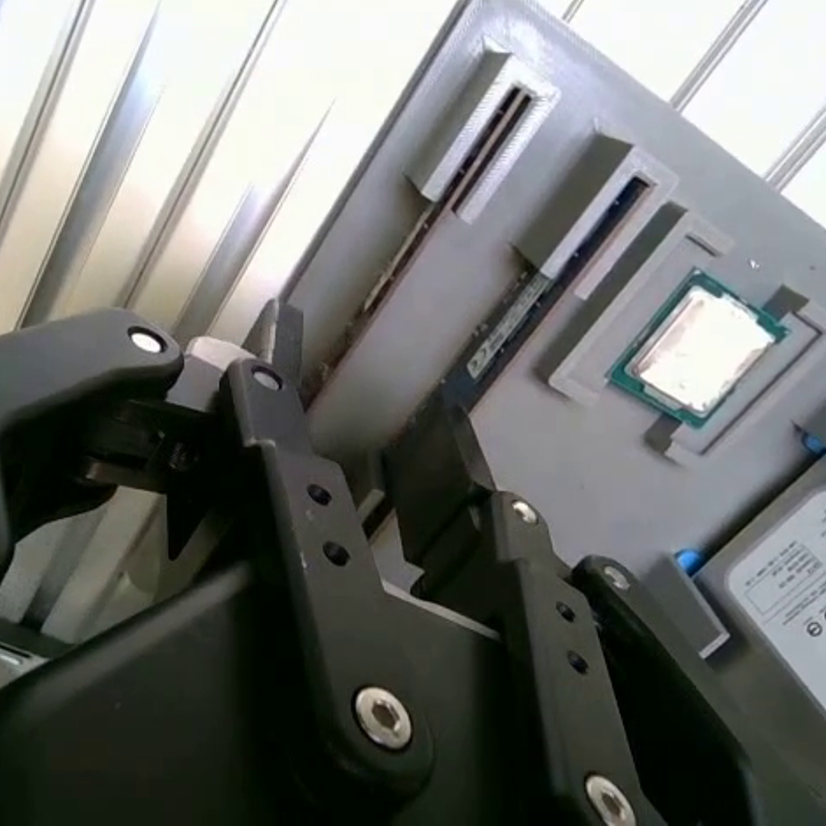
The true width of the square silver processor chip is 3 centimetres.
